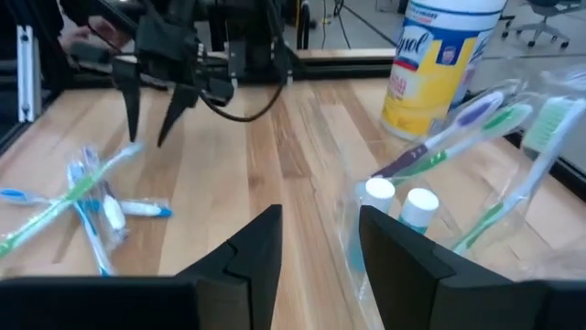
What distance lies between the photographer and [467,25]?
33.6 cm

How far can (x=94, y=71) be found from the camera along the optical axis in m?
0.54

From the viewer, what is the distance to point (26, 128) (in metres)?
0.44

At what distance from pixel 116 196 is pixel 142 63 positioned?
0.16 m

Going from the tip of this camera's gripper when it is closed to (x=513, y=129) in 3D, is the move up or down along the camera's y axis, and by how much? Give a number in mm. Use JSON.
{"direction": "up", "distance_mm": 43}

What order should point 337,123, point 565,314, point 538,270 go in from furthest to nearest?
point 337,123 → point 538,270 → point 565,314

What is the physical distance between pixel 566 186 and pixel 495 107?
0.29m

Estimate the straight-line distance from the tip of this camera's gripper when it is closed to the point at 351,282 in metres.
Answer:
0.19

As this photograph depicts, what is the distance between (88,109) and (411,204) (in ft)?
1.71

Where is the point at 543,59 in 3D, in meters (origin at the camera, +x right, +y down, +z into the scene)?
(2.811, -1.195, 3.312)

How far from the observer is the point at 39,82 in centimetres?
47.8

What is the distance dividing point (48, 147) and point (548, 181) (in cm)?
67.7

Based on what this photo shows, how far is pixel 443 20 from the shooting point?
1.115 feet

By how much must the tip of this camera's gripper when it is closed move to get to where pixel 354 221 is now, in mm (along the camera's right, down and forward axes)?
(52, 38, 193)

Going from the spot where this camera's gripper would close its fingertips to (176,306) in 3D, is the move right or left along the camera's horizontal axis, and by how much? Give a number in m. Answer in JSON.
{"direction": "left", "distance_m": 0.025}

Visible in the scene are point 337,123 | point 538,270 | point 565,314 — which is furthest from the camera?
point 337,123

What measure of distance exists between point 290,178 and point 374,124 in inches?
7.55

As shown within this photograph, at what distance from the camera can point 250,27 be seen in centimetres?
53.6

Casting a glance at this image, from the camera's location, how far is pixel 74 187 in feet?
1.07

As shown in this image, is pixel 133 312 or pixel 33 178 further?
pixel 33 178

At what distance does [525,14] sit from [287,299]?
556.6 centimetres

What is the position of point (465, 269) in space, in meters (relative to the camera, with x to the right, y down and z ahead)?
(0.036, 0.022, 0.062)

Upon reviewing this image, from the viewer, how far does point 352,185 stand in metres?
0.37

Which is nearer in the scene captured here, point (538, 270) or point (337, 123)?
point (538, 270)

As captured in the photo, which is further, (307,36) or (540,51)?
(540,51)

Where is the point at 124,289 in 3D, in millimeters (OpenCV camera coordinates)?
(-20, 15, 35)

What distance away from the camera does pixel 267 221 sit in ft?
0.29
